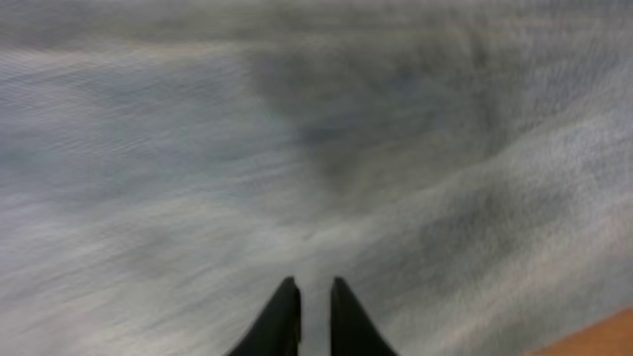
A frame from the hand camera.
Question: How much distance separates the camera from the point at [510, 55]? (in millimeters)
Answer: ~124 mm

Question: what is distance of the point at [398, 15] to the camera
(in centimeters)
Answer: ~10.9 cm

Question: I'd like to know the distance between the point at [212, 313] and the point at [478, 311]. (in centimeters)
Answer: ~13.9 cm

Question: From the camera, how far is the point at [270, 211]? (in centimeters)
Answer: ~12.6 cm

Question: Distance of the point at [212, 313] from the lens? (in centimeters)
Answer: ~13.7 cm

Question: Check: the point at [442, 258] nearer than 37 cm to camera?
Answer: Yes

